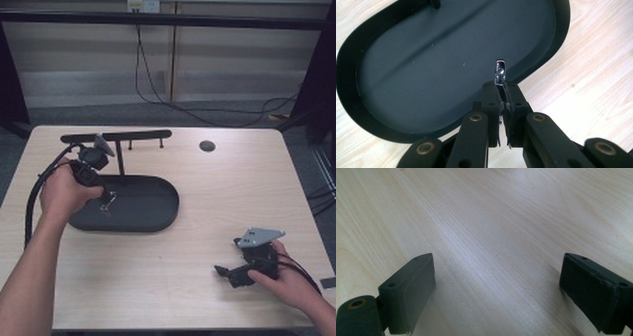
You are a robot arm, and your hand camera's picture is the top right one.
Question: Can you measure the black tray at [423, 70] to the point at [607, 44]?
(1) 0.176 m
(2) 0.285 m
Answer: 2

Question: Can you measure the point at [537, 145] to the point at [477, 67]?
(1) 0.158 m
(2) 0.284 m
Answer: 1

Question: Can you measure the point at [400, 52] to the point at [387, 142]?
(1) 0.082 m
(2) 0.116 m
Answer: 2

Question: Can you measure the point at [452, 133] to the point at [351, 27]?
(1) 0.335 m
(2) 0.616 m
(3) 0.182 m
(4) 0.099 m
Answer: 3

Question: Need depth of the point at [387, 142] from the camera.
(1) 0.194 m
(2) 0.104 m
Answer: 1

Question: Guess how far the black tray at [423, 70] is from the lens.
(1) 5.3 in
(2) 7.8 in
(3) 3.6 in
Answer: 2

